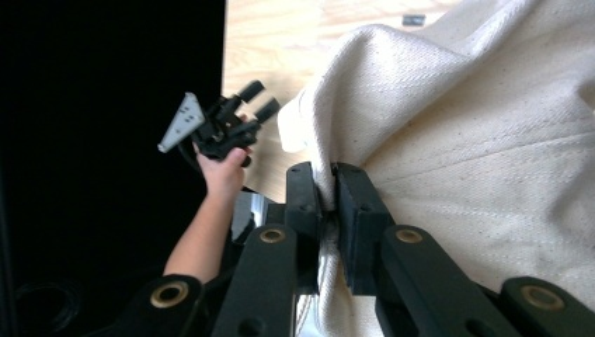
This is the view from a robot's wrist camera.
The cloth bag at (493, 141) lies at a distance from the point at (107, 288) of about 1.395 m.
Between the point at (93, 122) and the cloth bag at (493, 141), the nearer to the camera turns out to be the cloth bag at (493, 141).
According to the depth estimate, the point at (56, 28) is 0.933 m from the camera.
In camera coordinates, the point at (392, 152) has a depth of 0.141 m.
